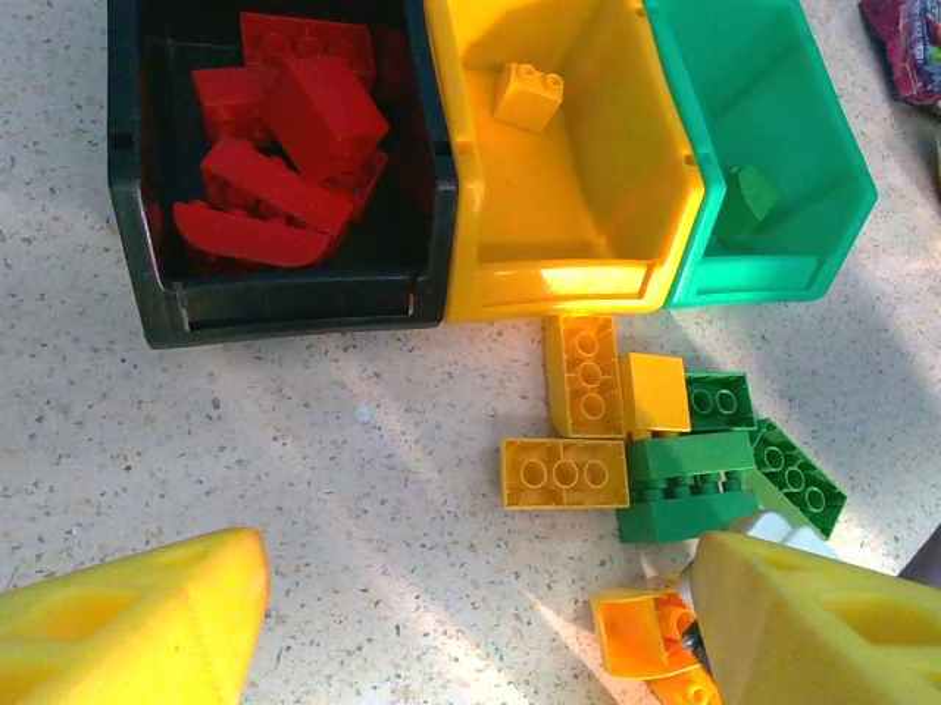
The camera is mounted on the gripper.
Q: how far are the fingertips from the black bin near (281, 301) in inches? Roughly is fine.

7 inches

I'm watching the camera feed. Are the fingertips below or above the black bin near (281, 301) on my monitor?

below

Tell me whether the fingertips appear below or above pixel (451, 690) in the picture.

above

